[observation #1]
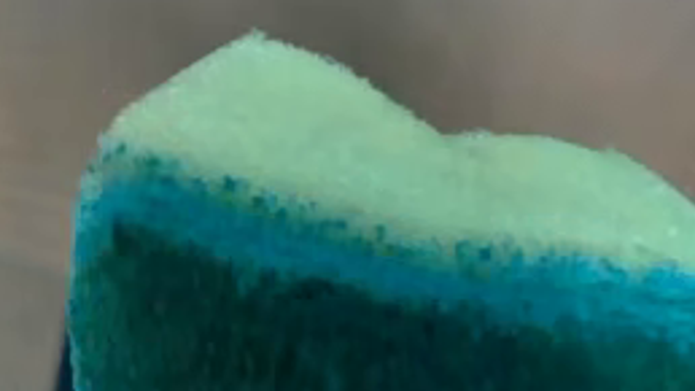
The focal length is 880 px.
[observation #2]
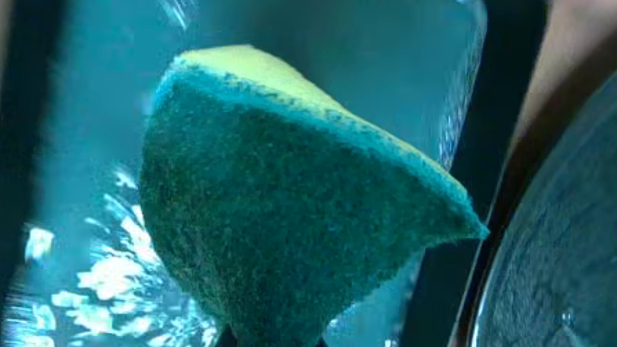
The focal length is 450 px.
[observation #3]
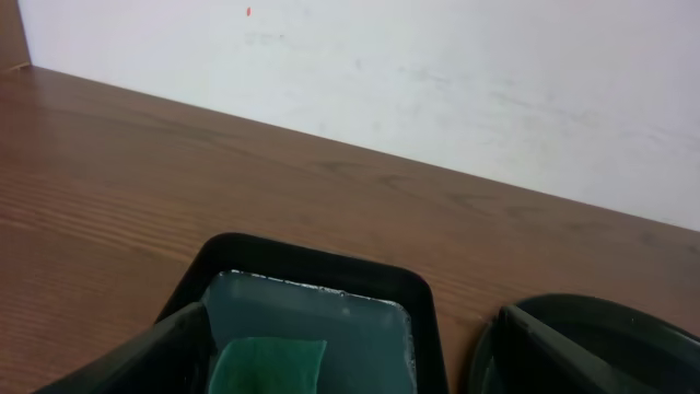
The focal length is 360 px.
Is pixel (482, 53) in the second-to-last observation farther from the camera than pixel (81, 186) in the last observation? no
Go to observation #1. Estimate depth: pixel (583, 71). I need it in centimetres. 40.6
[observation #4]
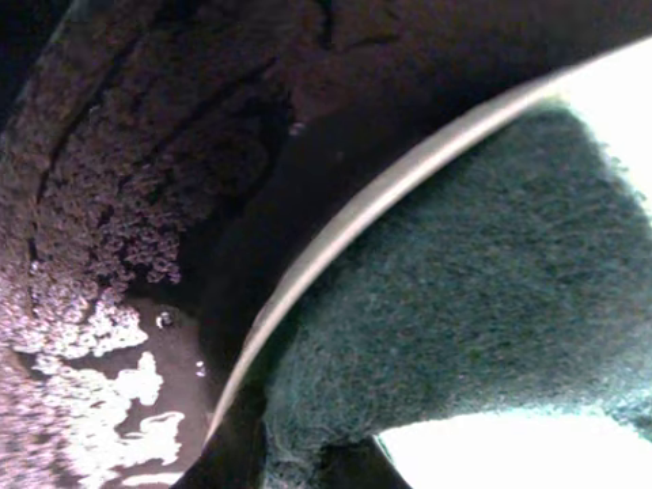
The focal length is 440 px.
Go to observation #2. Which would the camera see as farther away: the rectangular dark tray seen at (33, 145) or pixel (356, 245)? rectangular dark tray seen at (33, 145)
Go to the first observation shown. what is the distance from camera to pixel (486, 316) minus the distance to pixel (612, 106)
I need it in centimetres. -33.9
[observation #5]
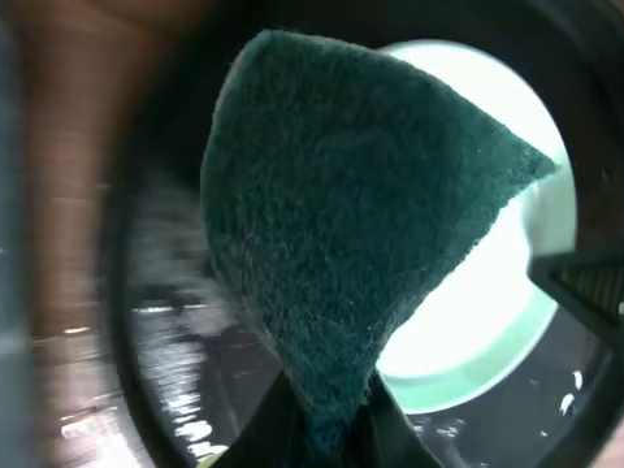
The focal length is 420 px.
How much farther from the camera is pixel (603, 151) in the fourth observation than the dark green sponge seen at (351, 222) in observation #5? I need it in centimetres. 2.2
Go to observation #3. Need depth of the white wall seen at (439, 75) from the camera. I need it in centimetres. 53.8
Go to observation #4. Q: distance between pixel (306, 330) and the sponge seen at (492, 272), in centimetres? 4.2
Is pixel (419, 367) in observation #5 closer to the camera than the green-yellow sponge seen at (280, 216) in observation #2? no
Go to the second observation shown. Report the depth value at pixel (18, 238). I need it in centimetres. 18.6
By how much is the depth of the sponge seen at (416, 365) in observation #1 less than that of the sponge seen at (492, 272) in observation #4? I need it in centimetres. 3.4
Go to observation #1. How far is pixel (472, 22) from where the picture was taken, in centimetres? 41.0
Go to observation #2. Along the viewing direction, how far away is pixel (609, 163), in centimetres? 21.1
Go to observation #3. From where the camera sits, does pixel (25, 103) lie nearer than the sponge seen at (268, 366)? no
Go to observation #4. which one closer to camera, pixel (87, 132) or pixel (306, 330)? pixel (87, 132)
